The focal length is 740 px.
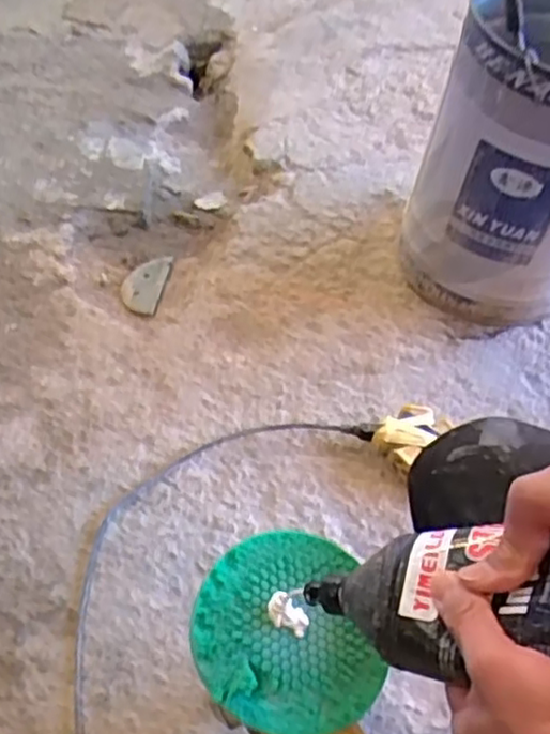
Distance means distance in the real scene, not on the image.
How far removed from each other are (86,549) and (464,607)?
520 mm

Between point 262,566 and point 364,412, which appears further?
point 364,412

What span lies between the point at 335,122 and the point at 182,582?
0.883m

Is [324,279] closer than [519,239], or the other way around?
[519,239]

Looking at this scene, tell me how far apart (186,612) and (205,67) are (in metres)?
1.088

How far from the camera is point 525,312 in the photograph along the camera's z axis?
3.543 feet

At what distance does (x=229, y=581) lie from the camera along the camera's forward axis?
0.579m

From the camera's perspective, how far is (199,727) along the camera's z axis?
71.6 centimetres

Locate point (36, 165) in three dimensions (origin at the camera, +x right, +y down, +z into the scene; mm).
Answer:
(-397, -331, 1236)

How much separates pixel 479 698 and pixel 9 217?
1016 millimetres

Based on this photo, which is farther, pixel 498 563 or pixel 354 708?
pixel 354 708

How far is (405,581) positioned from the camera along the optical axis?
1.496 feet

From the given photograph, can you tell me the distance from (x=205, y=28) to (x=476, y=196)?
0.856 meters

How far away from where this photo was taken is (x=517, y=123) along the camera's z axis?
88.5 centimetres

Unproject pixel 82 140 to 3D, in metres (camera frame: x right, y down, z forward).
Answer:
(-0.329, -0.380, 1.281)

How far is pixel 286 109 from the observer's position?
1362mm

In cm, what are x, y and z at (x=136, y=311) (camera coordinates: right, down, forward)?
(-20.2, -7.7, 107.0)

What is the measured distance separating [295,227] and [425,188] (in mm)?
217

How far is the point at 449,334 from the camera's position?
3.508 ft

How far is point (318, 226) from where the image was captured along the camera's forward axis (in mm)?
1191

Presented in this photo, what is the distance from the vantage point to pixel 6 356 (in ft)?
3.250

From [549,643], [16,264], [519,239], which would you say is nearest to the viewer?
[549,643]

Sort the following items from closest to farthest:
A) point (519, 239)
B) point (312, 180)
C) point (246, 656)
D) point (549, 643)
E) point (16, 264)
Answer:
point (549, 643)
point (246, 656)
point (519, 239)
point (16, 264)
point (312, 180)
